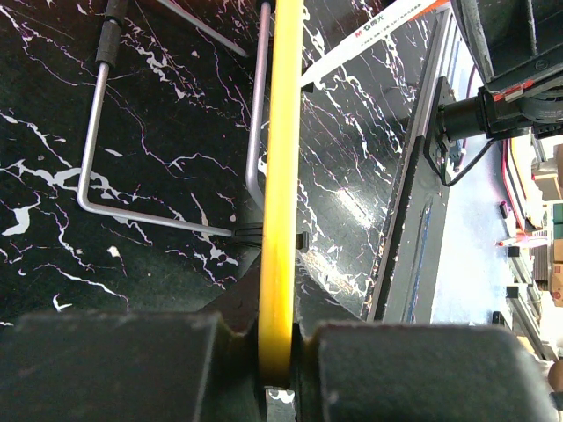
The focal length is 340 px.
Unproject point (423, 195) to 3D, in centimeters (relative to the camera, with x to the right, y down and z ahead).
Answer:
(21.3, -2.8, 51.8)

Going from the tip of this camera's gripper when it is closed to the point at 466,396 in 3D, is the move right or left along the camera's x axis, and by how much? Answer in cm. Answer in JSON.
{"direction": "right", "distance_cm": 1.8}

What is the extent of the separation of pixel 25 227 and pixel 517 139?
1.149 meters

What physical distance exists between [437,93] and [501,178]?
442 mm

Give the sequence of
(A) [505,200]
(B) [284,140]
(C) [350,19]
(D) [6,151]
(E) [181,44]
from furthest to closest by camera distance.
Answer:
(A) [505,200] → (C) [350,19] → (E) [181,44] → (D) [6,151] → (B) [284,140]

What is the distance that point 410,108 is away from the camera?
52.6cm

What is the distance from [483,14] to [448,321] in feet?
1.611

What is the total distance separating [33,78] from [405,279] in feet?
1.410

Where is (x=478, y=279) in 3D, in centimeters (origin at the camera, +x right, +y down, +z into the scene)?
(38.4, 12.8, 66.8)

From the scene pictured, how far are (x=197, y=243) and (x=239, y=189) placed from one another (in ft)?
0.188

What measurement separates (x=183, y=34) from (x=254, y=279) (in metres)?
0.214

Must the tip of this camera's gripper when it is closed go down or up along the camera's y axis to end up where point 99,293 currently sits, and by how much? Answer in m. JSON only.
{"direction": "down", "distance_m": 0.026}

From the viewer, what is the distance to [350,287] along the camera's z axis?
0.366 meters

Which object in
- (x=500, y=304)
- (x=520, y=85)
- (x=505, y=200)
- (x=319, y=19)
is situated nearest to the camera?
(x=520, y=85)

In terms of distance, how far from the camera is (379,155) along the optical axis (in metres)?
0.440

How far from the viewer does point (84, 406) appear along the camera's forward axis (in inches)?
1.13

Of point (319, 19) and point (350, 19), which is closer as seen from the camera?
point (319, 19)

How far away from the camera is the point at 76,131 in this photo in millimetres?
194

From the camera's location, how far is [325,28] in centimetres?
38.3

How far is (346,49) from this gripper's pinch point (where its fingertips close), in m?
0.119

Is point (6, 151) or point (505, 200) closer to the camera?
point (6, 151)

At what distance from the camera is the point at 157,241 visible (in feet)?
0.726

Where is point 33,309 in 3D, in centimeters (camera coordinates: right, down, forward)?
(-12.6, 4.8, 17.2)

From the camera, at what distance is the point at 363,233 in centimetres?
39.6

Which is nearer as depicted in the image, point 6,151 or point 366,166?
point 6,151

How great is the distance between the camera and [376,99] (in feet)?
1.474

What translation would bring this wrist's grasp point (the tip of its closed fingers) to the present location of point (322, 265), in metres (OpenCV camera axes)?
(0.041, 0.030, 0.187)
